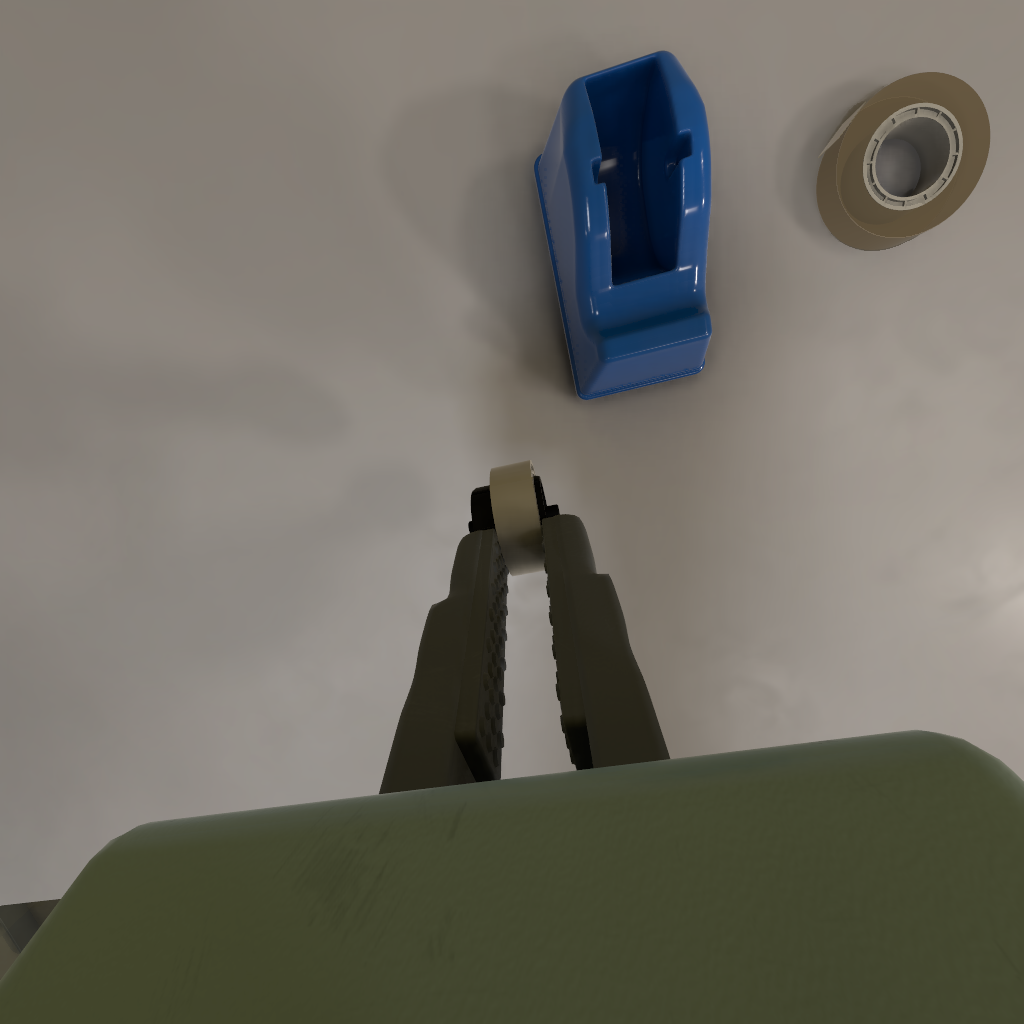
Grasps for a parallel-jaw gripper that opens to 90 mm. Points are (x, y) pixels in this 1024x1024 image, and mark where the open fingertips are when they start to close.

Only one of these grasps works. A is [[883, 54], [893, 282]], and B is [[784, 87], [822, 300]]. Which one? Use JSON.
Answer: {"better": "A", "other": "slips"}

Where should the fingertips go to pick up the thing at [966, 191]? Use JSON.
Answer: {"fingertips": [[846, 81], [930, 260]]}

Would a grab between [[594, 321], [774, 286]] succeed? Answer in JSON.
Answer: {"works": false, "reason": "finger_hits_object"}

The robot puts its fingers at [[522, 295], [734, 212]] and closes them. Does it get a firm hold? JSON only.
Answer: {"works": true}

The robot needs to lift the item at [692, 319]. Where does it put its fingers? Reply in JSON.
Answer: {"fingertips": [[536, 282], [719, 228]]}

